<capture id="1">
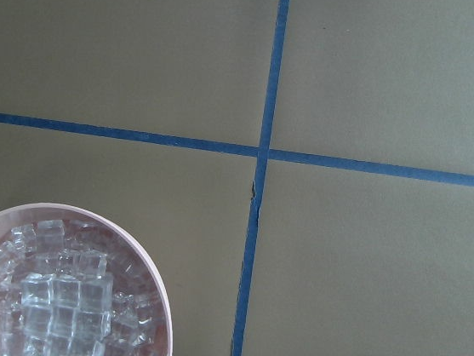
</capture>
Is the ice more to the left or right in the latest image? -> left
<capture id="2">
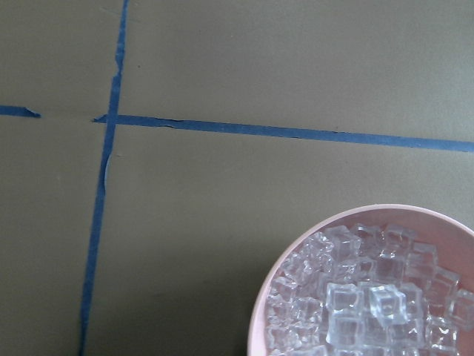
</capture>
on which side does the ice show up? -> right
